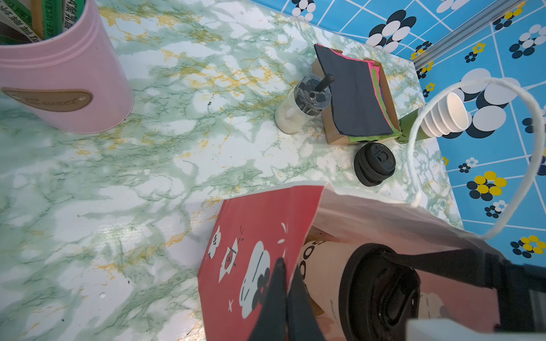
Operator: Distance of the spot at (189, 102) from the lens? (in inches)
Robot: Roughly 13.0 inches.
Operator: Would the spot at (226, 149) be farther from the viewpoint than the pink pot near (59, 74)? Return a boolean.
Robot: True
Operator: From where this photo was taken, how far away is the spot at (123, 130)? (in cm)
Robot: Roughly 27.8 centimetres.
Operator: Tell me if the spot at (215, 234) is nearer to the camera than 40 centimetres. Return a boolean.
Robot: True
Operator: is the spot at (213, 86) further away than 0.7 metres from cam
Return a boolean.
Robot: False
